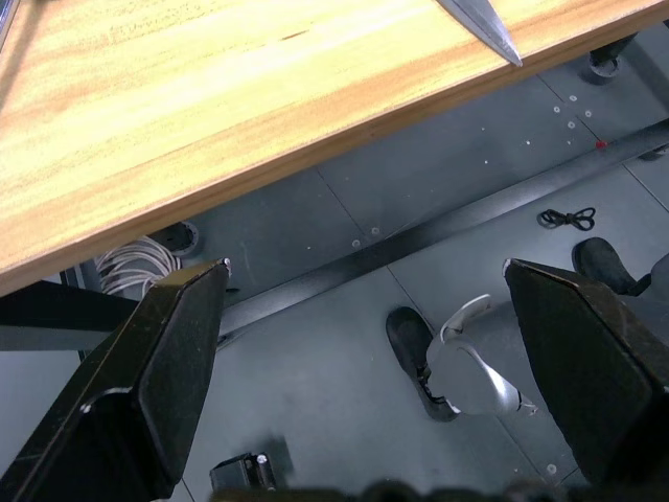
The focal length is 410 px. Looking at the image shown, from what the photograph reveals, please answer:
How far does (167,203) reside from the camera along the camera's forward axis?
0.509 ft

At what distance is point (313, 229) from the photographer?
801 millimetres

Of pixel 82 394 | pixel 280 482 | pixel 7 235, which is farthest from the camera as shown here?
pixel 280 482

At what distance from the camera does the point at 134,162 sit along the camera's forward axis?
0.16 meters

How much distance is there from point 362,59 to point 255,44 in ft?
0.15

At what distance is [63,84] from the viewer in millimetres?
171

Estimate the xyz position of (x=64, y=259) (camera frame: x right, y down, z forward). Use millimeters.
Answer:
(-107, 2, 162)

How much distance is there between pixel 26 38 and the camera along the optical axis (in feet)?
0.59

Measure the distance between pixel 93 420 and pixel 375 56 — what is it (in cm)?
15.5

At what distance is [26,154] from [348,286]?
0.63 m

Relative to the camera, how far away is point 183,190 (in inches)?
6.11

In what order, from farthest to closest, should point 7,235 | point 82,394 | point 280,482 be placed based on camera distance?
point 280,482
point 7,235
point 82,394

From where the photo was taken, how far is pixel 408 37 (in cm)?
16.4

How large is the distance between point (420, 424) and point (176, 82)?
680 mm

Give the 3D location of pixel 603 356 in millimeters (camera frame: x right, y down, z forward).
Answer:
(46, 18, 70)

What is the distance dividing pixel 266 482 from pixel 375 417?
21.4 cm

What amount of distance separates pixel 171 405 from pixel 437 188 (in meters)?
0.79

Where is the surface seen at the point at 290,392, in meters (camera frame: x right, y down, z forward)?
(-0.079, 0.245, 0.727)

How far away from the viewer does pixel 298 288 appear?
73.9cm

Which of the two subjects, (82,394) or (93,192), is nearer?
(82,394)

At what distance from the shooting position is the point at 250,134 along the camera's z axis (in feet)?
0.52

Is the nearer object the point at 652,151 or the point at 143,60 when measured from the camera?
the point at 143,60

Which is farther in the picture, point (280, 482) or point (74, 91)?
point (280, 482)
